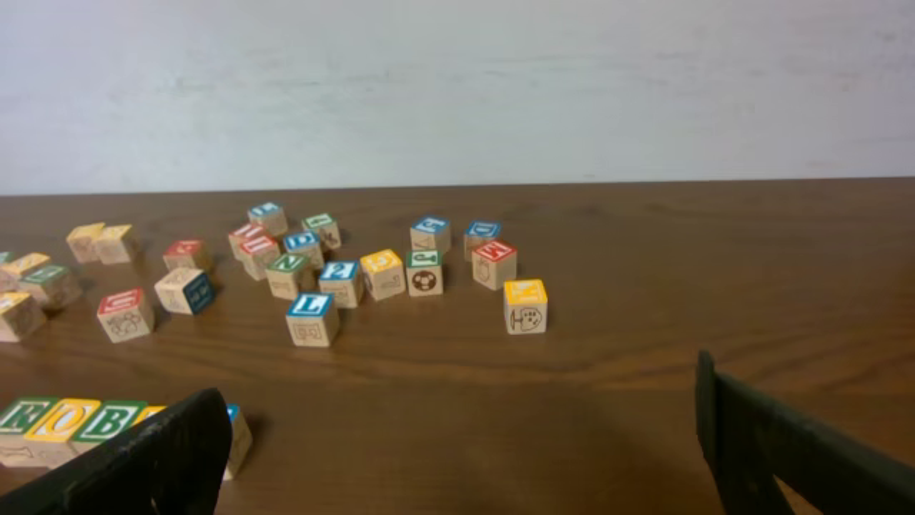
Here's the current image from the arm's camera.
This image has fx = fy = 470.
Operator: What's the along-axis gap between the gripper tips and the cube at (312, 319) in millimeters? Use a full sentence.
Robot: Depth-wise, along the approach, the cube at (312, 319) lies in front of the fingers by 223 millimeters.
Operator: Need the left-right offset of the cube at (312, 319) wrt the fingertips. I need it in millimeters. Use a full sentence.
Robot: The side-to-side move that centers the gripper on the cube at (312, 319) is 107 millimeters to the left.
Operator: Relative to the gripper, how far over to the left or right is the green block at (423, 258) in millimeters? Use a full sentence.
Robot: Measured left/right from the fingertips, the green block at (423, 258) sits 28 millimeters to the left.
Operator: Along the approach direction, how far must the gripper still advance to reach the green block at (423, 258) in millimeters? Use a full sentence.
Robot: Along the tool axis, the green block at (423, 258) sits beyond the tool tip by 297 millimeters.
